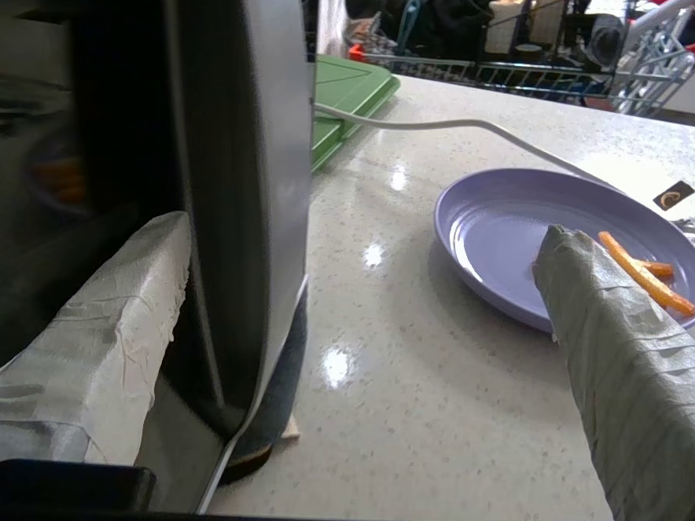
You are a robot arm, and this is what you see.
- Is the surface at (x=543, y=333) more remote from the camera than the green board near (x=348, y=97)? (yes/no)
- no
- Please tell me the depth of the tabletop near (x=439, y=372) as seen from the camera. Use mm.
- 303 millimetres.
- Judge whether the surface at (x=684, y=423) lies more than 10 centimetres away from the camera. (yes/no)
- no
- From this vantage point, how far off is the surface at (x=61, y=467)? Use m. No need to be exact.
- Close to 0.06 metres.
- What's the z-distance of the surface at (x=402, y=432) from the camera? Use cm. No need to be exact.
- Roughly 27 centimetres from the viewpoint.
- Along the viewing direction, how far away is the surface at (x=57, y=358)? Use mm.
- It's 79 millimetres away.
